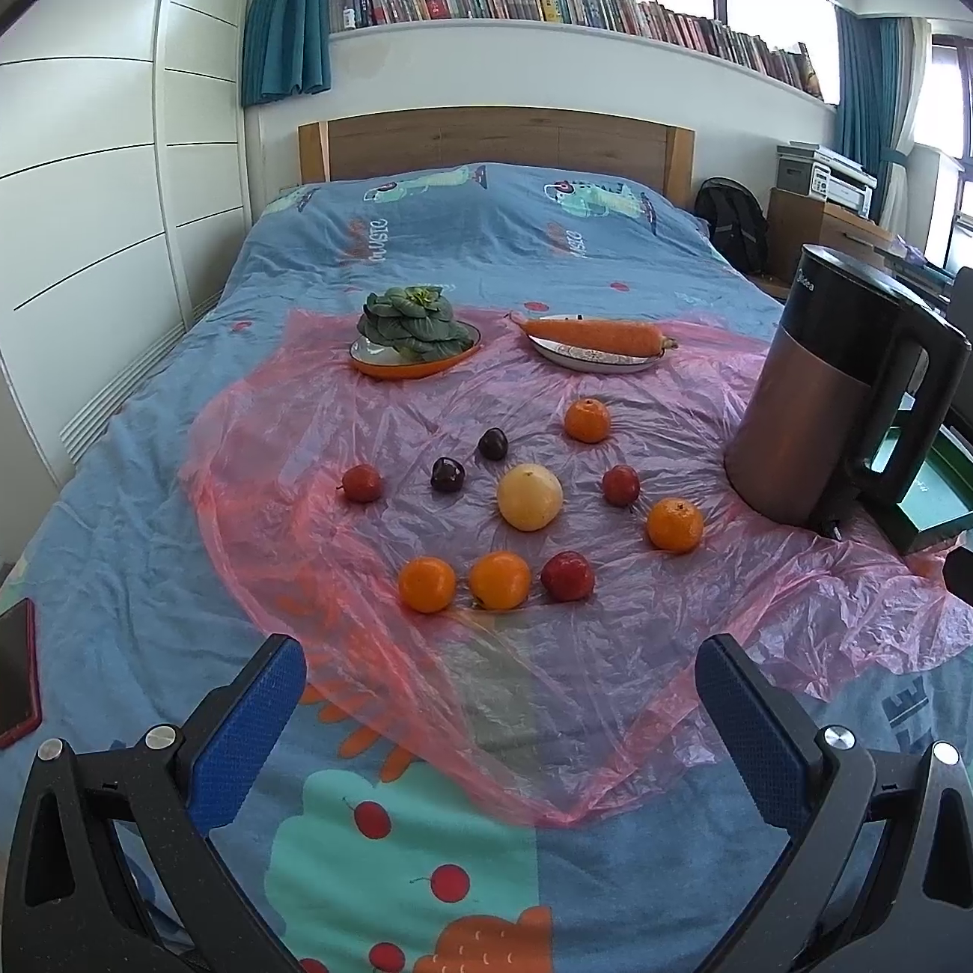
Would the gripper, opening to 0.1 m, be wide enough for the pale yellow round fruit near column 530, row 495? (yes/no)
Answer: yes
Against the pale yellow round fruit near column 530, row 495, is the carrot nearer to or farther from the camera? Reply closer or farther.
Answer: farther
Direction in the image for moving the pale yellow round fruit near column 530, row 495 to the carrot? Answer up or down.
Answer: up
